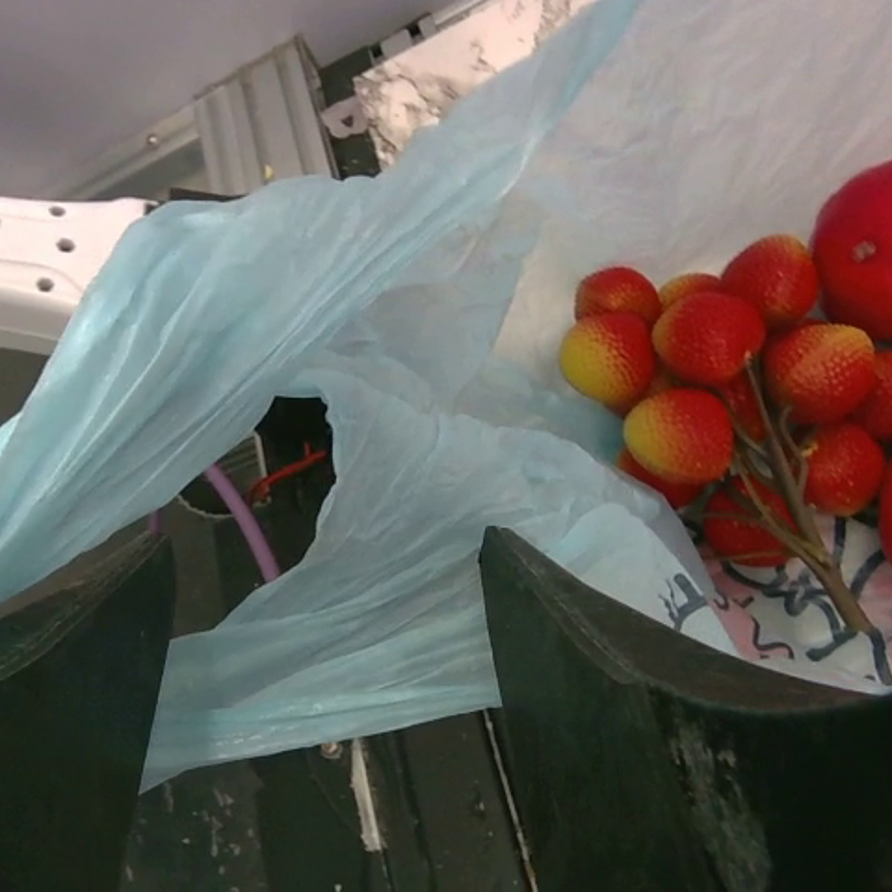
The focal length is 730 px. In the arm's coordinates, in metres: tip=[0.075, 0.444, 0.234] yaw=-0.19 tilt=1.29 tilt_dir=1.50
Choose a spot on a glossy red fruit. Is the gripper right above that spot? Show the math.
Glossy red fruit: pixel (878, 242)
Going straight down, the gripper lands at: (527, 657)
Gap right in the picture ≈ 0.159 m
Gap up in the picture ≈ 0.137 m
Picture right, in the arm's axes = (cos(yaw), sin(yaw)) = (cos(-0.19), sin(-0.19)) = (0.982, -0.189)
Picture up, in the arm's axes = (-sin(yaw), cos(yaw)) = (0.189, 0.982)
Move = gap right × picture right + gap up × picture up = 0.159 × (0.982, -0.189) + 0.137 × (0.189, 0.982) = (0.182, 0.104) m
New position = tip + move = (0.075, 0.444) + (0.182, 0.104) = (0.257, 0.548) m
Distance to move = √(0.182² + 0.104²) = 0.210 m
Lined up (within 0.02 m)? 0.210 ≥ 0.02, so no
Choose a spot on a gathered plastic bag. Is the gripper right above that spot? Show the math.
Gathered plastic bag: pixel (671, 131)
Going straight down, the gripper lands at: (527, 657)
Gap right in the picture ≈ 0.107 m
Gap up in the picture ≈ 0.266 m
Picture right, in the arm's axes = (cos(yaw), sin(yaw)) = (cos(-0.19), sin(-0.19)) = (0.982, -0.189)
Picture up, in the arm's axes = (-sin(yaw), cos(yaw)) = (0.189, 0.982)
Move = gap right × picture right + gap up × picture up = 0.107 × (0.982, -0.189) + 0.266 × (0.189, 0.982) = (0.155, 0.241) m
New position = tip + move = (0.075, 0.444) + (0.155, 0.241) = (0.230, 0.685) m
Distance to move = √(0.155² + 0.241²) = 0.287 m
Lined up (within 0.02 m)? 0.287 ≥ 0.02, so no
